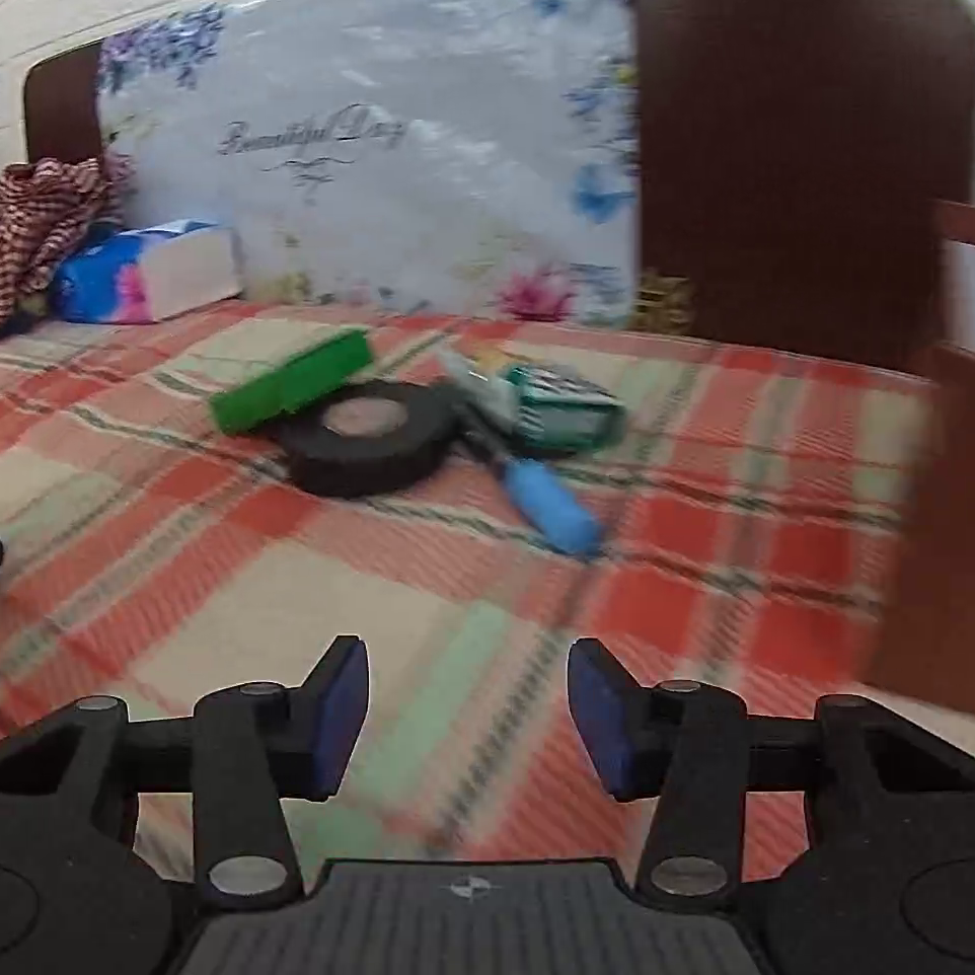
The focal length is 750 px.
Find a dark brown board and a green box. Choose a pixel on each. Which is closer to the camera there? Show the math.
Dark brown board: pixel (799, 149), depth ≈ 37.4 cm
Green box: pixel (294, 384), depth ≈ 32.5 cm
Compare the depths: 32.5 < 37.4
Closer: green box
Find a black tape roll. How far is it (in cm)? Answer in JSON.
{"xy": [368, 438], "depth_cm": 31.1}
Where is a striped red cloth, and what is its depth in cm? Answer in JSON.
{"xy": [10, 240], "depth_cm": 49.9}
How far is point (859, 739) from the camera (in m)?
0.078
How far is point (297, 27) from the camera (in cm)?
46.7
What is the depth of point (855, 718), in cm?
8.4
